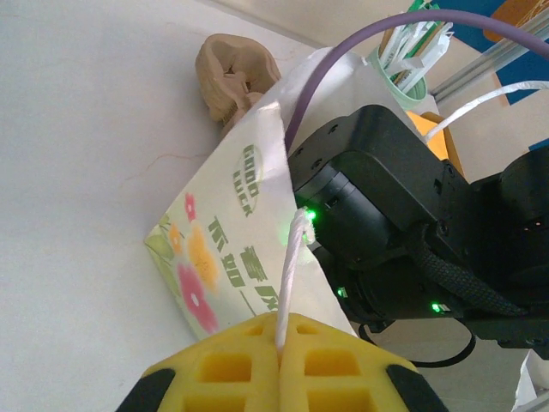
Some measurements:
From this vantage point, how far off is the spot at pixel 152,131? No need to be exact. About 42 centimetres.
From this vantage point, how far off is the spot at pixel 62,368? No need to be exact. About 29 centimetres.
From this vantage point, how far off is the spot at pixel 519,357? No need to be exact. About 20 centimetres.
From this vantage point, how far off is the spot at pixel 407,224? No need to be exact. About 15 centimetres.
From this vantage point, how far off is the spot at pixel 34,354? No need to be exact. About 28 centimetres.
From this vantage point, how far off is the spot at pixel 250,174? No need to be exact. About 15 centimetres.
